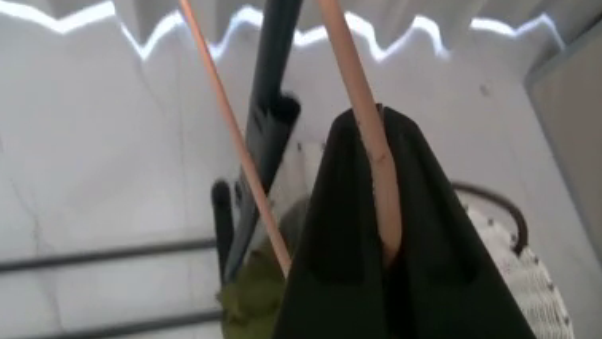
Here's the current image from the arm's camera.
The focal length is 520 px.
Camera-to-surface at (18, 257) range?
Its depth is about 101.1 cm.
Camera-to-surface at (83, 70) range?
Its depth is about 116.3 cm.
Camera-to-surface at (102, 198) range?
Its depth is about 107.6 cm.
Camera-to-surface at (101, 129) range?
Its depth is about 112.5 cm.
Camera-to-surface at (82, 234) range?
Its depth is about 104.5 cm.
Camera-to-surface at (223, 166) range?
Its depth is about 114.4 cm.
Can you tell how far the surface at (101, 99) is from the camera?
Around 114.7 cm.
